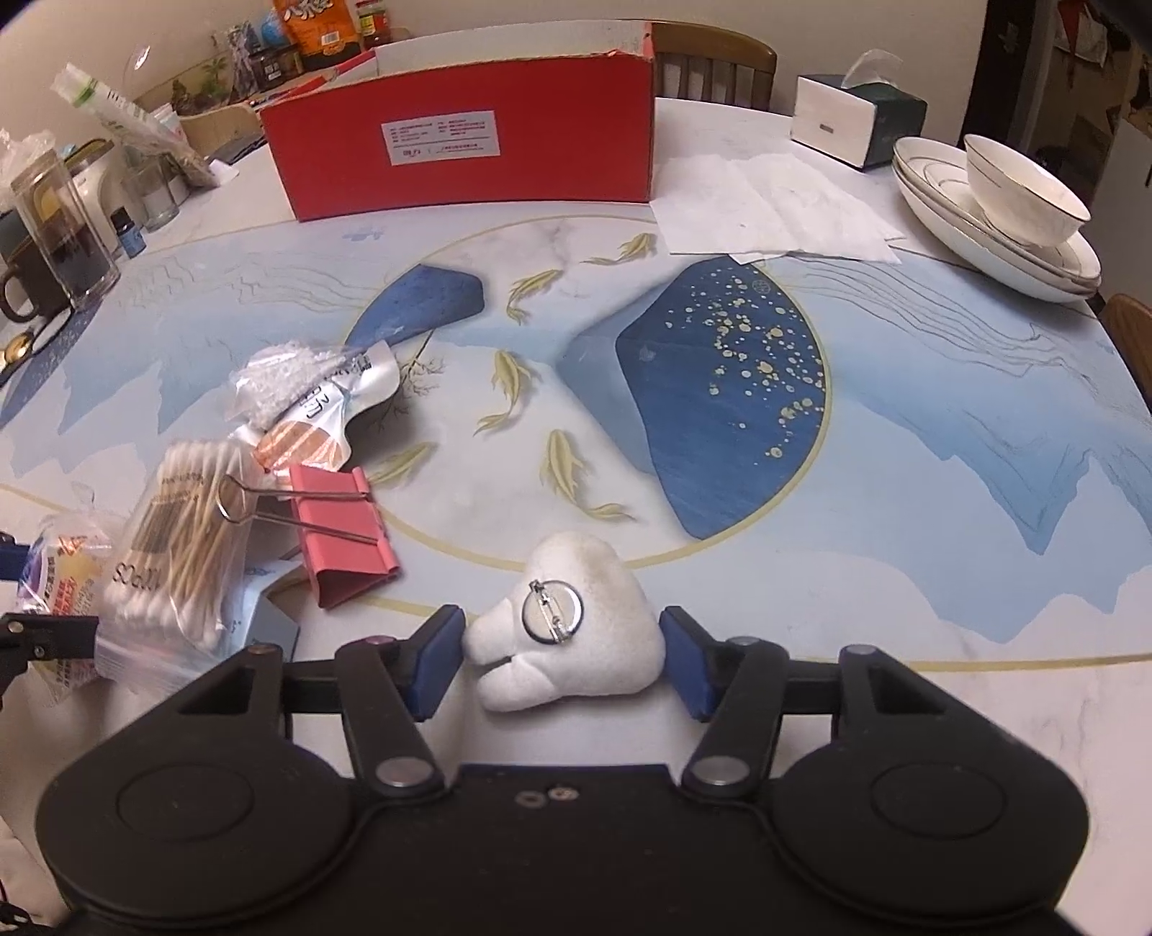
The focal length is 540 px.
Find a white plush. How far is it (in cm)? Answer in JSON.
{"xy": [613, 654], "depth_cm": 13.0}
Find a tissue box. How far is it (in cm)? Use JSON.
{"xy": [857, 124], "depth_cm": 34.0}
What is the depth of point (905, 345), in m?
0.24
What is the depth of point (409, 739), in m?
0.06
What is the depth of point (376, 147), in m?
0.30
